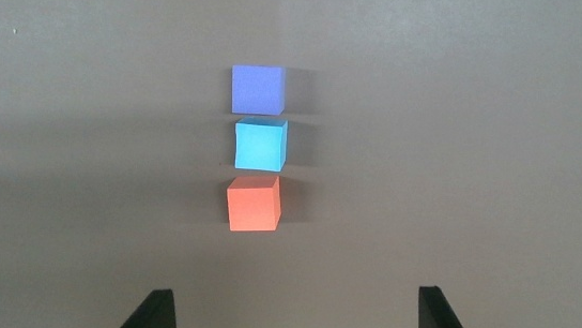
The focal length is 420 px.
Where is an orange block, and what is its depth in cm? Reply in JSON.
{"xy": [253, 203], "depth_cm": 55.7}
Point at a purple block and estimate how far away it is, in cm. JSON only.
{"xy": [257, 90], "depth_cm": 52.1}
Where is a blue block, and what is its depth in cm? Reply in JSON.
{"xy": [262, 144], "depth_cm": 54.0}
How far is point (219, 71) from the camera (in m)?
0.577
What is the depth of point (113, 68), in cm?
58.0
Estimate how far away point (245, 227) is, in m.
0.565
